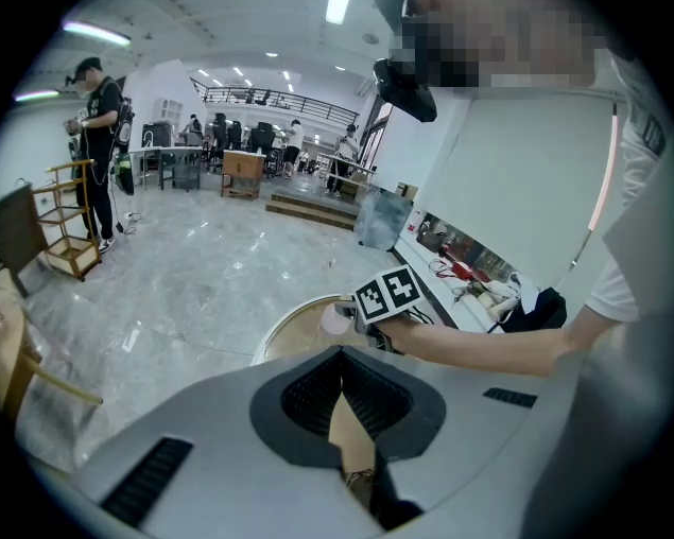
[request] Please tell me whether the point at <332, 210> or the point at <271, 206> is farther from the camera.
[reply] the point at <332, 210>
[request] How far does the point at <366, 220> lie from the point of view of this shot, in feet?
[reply] 6.8 feet
[request] The point at <450, 325> — depth, in feet?
[reply] 4.1 feet
[request] Is the point at <277, 341> nearer to the camera than the point at <350, 191>, or the other way round?
[reply] the point at <277, 341>
[request] Find the distance between the point at <339, 230> and the camera. (in feet)
[reply] 7.8 feet
